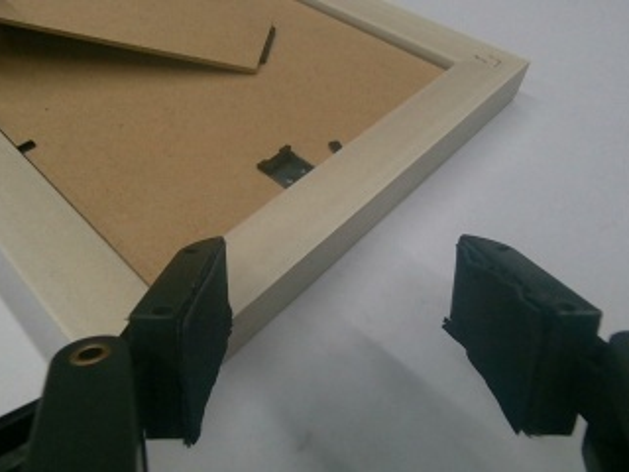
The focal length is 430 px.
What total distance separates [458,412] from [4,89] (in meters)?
0.21

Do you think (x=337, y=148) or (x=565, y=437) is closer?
(x=565, y=437)

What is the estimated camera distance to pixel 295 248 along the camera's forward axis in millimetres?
111

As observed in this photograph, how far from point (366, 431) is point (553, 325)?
2.53 inches

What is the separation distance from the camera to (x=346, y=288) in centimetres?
14.0

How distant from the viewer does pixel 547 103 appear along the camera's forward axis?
0.676 feet

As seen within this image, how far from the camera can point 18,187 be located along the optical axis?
12.6 cm

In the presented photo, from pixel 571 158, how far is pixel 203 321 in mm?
174

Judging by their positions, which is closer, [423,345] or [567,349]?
[567,349]

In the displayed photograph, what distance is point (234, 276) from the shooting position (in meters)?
0.10

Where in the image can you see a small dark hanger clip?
[287,166]

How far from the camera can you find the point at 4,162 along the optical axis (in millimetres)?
136

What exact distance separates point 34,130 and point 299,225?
12.2 centimetres

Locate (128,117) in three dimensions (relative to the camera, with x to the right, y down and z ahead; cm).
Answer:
(-7.6, -4.8, 17.1)

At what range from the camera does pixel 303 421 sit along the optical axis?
0.12m

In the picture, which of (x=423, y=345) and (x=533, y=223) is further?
(x=533, y=223)

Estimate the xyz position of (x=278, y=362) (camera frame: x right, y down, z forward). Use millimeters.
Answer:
(-11, 37, 124)

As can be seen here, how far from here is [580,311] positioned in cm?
6.7
